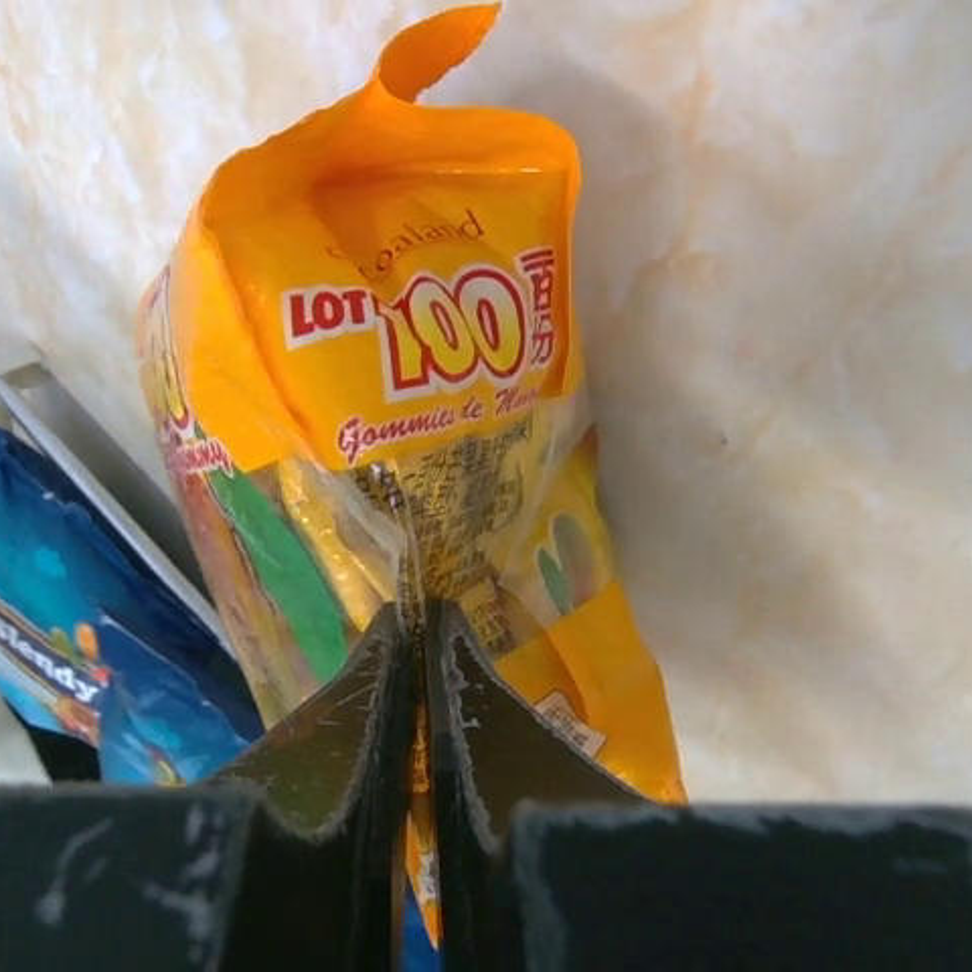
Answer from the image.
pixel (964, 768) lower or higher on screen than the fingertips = Lower
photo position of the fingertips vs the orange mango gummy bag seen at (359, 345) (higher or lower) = Lower
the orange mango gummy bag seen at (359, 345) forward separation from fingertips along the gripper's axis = 0.023 m
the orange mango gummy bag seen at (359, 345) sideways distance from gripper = Left by 0.009 m
